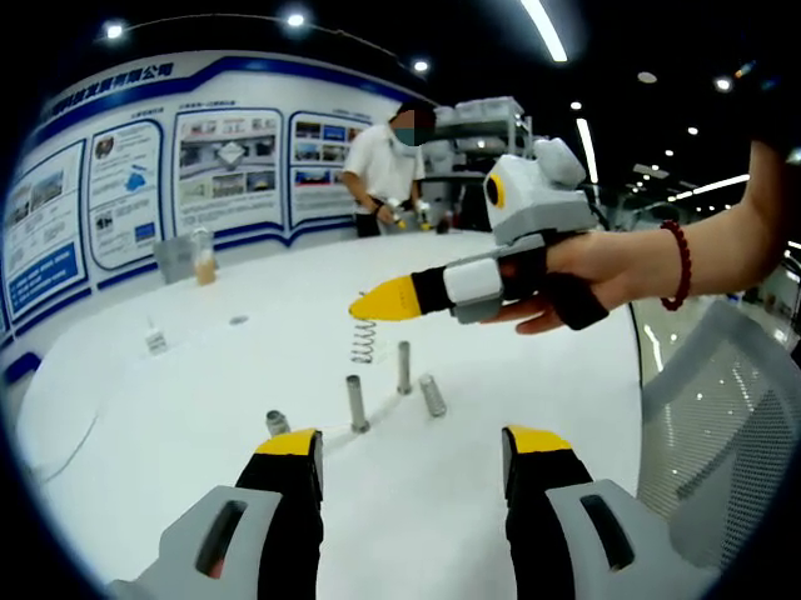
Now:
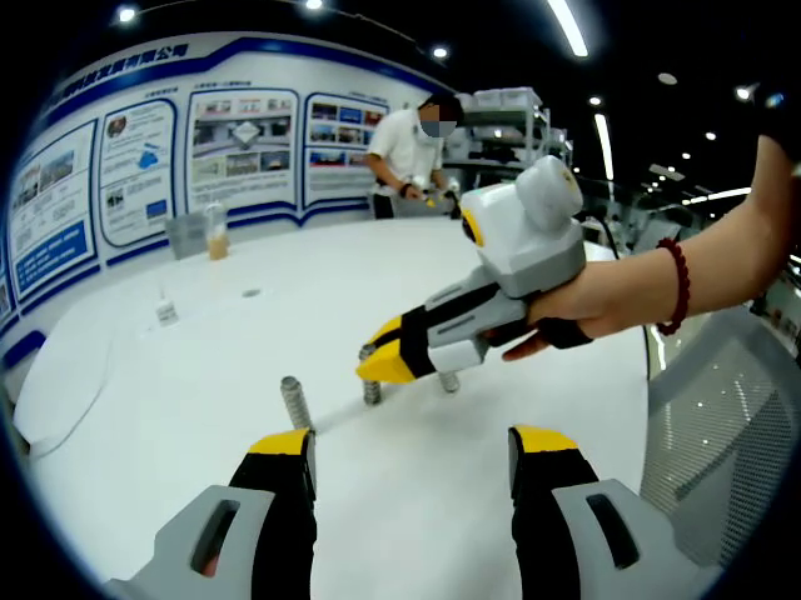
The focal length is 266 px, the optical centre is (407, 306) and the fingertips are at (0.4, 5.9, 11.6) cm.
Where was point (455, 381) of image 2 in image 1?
[441, 405]
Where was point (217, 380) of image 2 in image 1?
[206, 411]
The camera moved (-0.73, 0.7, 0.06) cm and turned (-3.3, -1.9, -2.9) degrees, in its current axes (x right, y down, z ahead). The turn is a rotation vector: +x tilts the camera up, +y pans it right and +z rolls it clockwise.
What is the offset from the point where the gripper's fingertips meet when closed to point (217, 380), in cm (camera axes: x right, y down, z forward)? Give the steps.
Match in image 1: (206, 411)
Lens distortion: too large to triangulate
Estimated depth ≈ 22.5 cm
Right of the camera ≈ -20.5 cm
Down from the camera ≈ 8.0 cm
From the fingertips = (right, down, depth) - fingertips = (-20.5, 8.0, 22.5) - (0.4, 5.9, 11.6) = (-20.9, 2.1, 10.9) cm
Between the fingers? no
